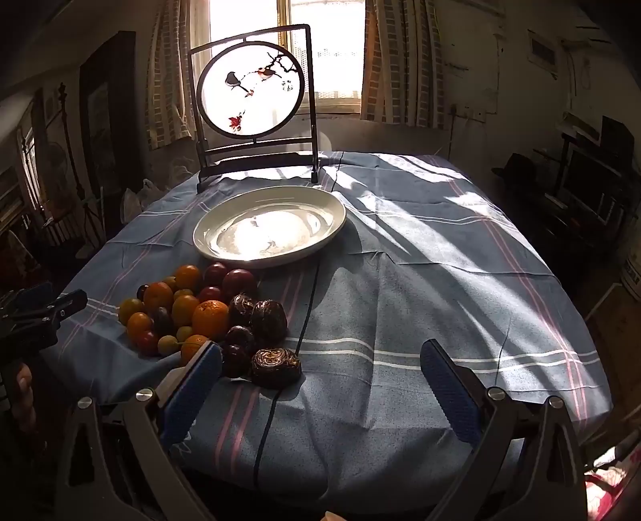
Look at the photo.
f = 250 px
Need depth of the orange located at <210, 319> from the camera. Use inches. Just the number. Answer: 9
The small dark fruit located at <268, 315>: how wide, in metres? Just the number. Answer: 0.04
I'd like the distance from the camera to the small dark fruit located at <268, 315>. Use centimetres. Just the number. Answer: 23
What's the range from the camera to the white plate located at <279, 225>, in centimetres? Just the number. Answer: 42
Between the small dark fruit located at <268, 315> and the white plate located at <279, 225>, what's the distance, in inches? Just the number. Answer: 9
